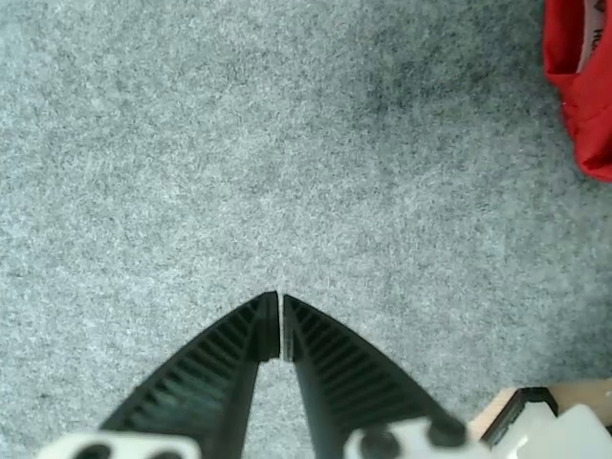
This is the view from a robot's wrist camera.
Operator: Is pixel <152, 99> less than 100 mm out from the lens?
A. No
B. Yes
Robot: A
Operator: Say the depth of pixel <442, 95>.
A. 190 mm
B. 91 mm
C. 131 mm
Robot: A
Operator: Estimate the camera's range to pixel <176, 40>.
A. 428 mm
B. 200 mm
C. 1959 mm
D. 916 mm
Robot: B
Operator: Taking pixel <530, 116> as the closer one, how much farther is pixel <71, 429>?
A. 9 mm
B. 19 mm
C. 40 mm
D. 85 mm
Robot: D
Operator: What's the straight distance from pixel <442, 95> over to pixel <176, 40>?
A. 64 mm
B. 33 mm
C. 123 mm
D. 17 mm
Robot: C
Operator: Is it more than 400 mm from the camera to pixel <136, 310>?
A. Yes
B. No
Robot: B
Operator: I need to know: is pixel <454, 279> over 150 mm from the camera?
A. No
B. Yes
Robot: B
